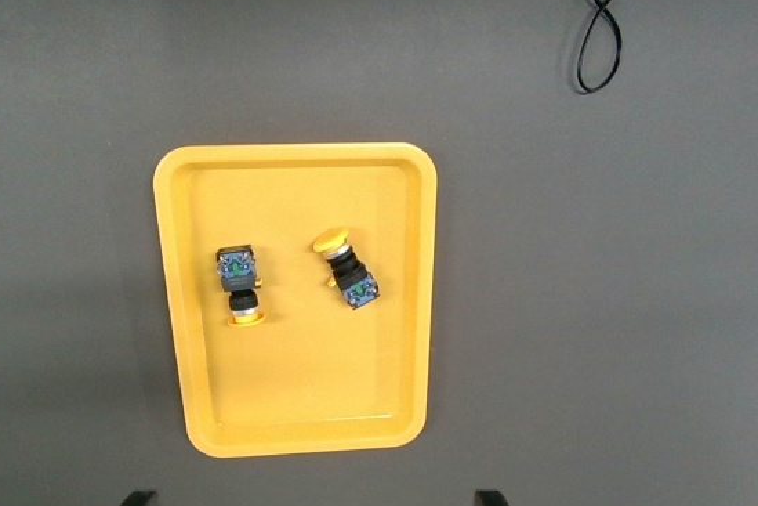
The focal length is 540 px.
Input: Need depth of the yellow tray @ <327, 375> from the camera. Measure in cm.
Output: 61.2 centimeters.
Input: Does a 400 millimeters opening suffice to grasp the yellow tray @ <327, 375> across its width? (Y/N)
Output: Y.
